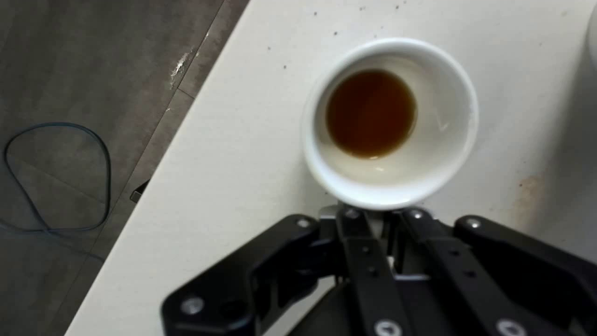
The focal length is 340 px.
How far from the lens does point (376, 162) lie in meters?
0.165

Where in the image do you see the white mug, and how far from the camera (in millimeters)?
(449, 111), 137 millimeters

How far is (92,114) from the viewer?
3.346 ft

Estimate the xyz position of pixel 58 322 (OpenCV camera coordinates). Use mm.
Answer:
(-870, 547, 1227)

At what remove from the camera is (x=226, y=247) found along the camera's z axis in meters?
0.191

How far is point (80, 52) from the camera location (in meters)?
0.972

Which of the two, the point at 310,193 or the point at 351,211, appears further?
the point at 310,193

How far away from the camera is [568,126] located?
0.172 m

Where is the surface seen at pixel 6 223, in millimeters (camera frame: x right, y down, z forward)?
(-961, 176, 1119)

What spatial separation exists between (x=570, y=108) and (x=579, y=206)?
5.6cm

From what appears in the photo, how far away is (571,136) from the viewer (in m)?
0.174

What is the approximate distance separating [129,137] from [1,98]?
1.255ft

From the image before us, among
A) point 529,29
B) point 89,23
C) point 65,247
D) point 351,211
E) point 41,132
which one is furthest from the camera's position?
point 65,247

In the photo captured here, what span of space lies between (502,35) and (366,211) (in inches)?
4.18

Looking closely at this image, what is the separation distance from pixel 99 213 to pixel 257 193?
1.130 m

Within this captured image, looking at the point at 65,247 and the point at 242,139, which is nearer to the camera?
the point at 242,139

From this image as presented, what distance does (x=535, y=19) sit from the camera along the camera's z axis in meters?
0.158

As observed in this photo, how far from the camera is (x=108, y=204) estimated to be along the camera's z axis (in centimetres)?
110.2
